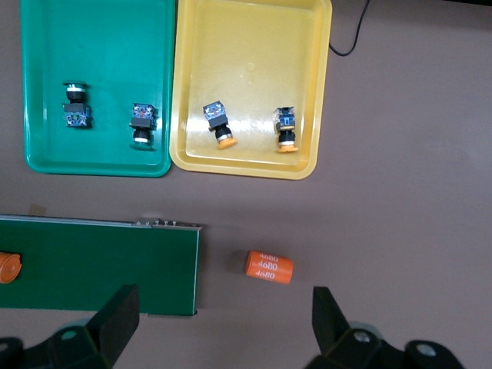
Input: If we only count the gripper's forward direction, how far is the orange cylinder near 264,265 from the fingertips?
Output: approximately 36.3cm
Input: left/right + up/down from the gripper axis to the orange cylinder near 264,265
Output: right: 4.3cm and down: 12.8cm
